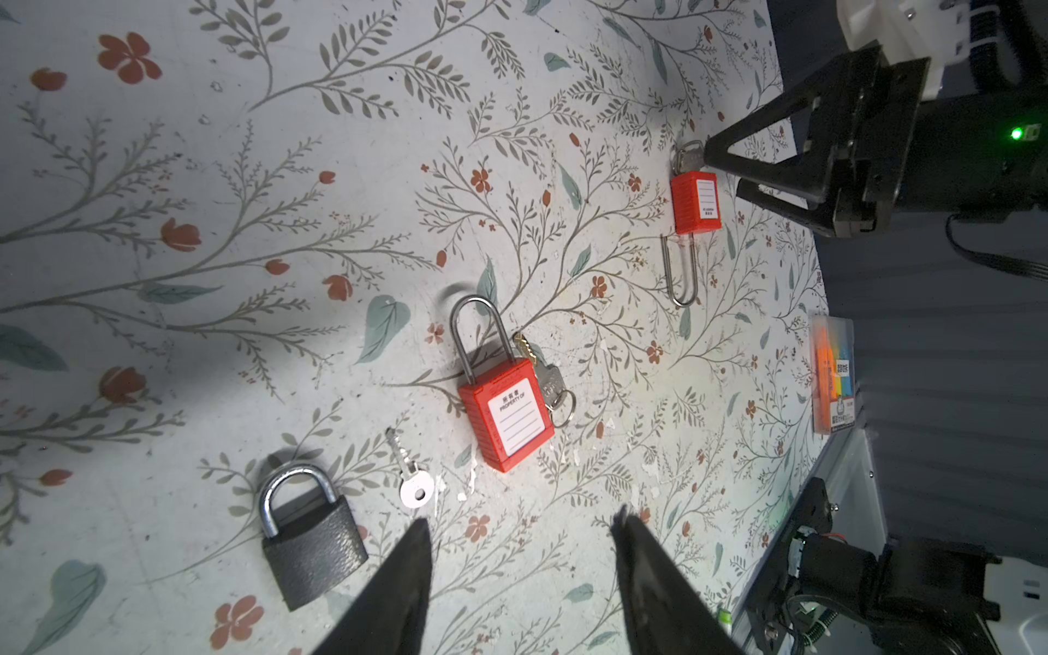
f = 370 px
(1) To remove the grey padlock from the shot by discarding one half, right or left, which half goes?
Solution: left
(2) Is the grey padlock closer to the right or left edge of the photo?
Solution: left
